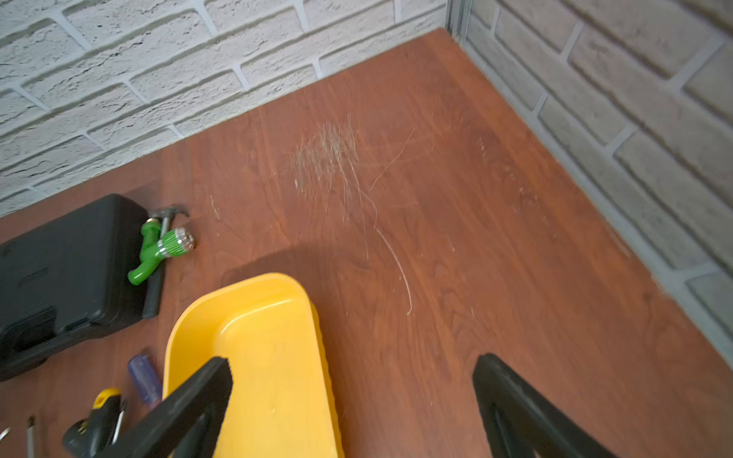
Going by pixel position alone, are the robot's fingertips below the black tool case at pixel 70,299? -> Yes.
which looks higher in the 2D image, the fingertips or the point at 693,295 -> The point at 693,295 is higher in the 2D image.
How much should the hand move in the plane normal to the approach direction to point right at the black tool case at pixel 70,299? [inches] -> To line the gripper up with the black tool case at pixel 70,299 in its own frame, it should move 14.7 inches left and 5.7 inches down.
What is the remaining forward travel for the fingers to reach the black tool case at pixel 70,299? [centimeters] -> Roughly 19.3 centimeters.
